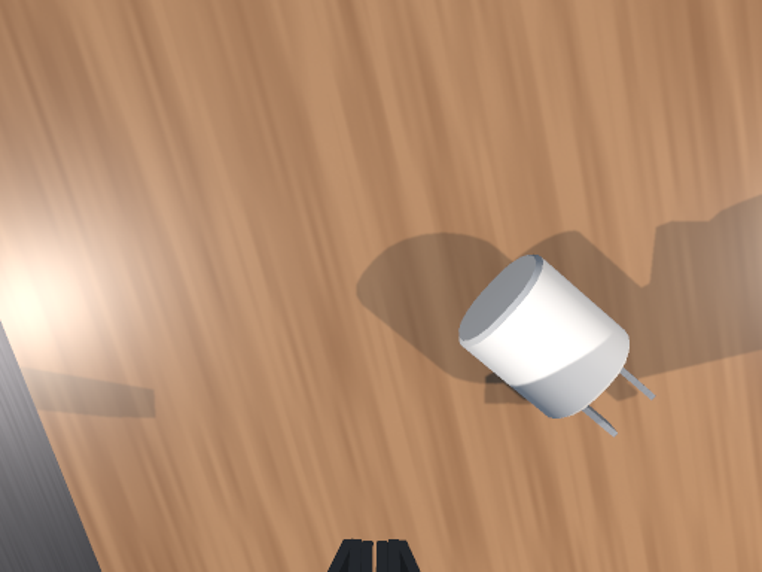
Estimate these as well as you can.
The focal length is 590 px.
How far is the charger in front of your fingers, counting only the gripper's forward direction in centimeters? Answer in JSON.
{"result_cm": 2.5}
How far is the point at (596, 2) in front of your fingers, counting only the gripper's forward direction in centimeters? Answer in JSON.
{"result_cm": 4.9}
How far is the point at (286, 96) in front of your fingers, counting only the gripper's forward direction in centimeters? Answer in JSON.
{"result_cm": 5.0}
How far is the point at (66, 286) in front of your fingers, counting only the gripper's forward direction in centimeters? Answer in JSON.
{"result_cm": 5.0}
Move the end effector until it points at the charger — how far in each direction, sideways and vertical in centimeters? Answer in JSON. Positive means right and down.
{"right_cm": 3.7, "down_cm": -3.5}
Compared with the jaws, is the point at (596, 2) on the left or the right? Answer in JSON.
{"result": "right"}
